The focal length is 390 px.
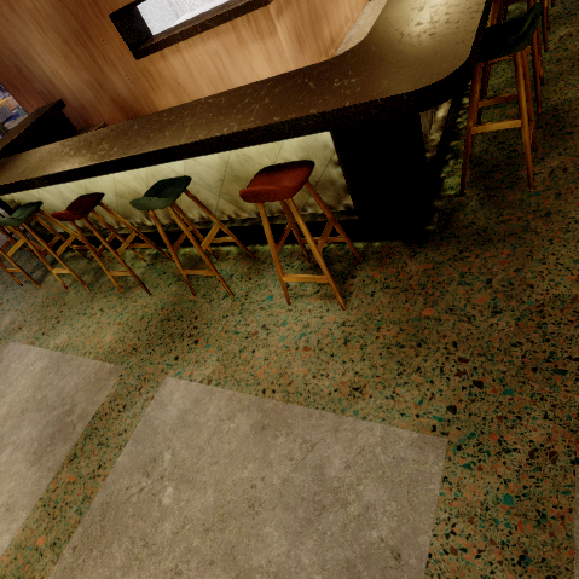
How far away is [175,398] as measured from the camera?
270 cm

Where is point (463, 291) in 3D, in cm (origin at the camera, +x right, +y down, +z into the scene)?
(106, 3, 236)

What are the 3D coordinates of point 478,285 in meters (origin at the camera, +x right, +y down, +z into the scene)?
(1.14, -0.01, 2.35)

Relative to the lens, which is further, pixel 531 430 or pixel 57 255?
pixel 57 255

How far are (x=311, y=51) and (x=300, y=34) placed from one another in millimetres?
294

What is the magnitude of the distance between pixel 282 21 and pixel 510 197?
3.59 m

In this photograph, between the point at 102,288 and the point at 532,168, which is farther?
the point at 102,288

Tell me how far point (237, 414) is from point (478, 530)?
1.43 m

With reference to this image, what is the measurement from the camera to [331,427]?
210 cm

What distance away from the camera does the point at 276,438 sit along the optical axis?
2186 millimetres

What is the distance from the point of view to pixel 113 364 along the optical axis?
3.23 m

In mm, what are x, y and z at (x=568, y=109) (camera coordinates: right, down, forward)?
(2144, -1364, 3095)

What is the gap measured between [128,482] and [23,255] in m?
4.72

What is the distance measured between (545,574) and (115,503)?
7.45ft

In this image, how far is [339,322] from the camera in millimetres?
2580

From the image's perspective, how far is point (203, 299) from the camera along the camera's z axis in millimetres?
3330

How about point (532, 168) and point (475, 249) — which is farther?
point (532, 168)

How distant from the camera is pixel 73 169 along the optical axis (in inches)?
119

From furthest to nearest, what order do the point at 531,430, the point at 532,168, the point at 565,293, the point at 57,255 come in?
1. the point at 57,255
2. the point at 532,168
3. the point at 565,293
4. the point at 531,430

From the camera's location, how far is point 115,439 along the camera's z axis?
8.73 ft

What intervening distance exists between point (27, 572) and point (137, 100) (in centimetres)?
618

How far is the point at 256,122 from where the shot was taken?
84.2 inches

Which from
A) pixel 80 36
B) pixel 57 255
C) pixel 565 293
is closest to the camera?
pixel 565 293
